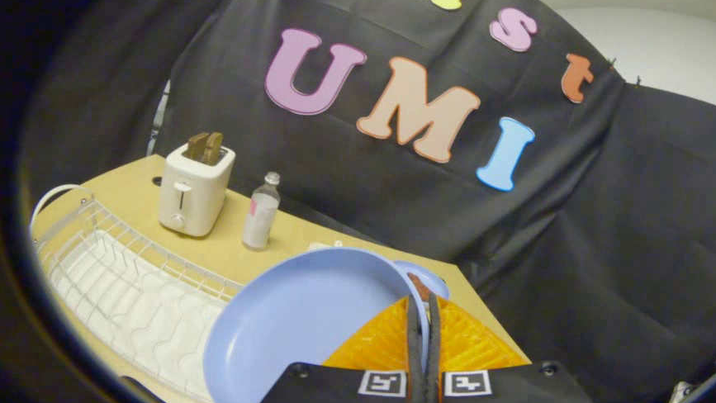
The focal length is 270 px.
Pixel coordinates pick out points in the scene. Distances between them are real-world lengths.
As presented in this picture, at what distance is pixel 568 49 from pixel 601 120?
41.9 centimetres

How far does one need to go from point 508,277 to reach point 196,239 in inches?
48.06

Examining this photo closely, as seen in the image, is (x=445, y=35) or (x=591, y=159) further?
(x=591, y=159)

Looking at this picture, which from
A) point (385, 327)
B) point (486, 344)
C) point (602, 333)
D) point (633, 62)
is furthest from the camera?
point (633, 62)

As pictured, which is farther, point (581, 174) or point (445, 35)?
point (581, 174)

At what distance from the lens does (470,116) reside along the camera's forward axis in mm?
860

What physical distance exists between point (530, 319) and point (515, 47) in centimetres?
132.2

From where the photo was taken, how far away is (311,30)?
76.2 centimetres

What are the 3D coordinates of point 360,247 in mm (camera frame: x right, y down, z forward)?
(4, 161, 827)

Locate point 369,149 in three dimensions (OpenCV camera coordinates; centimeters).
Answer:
(3.5, -20.3, 90.5)

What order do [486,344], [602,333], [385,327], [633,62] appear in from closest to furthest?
[486,344] < [385,327] < [602,333] < [633,62]

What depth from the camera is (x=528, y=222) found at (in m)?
0.988

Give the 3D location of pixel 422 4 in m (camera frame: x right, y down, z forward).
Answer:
(0.171, -0.817, 0.710)

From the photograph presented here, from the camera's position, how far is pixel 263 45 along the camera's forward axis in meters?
0.776

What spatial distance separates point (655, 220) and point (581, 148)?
492 millimetres

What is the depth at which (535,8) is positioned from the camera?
67.9 centimetres

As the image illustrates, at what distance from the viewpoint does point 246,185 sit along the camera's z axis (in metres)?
0.950

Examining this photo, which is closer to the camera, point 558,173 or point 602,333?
point 602,333

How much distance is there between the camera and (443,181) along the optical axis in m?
0.929

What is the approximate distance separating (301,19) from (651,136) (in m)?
1.558

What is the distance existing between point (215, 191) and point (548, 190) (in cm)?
119.3

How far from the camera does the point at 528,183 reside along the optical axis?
91.3cm

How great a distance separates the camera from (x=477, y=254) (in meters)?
1.027
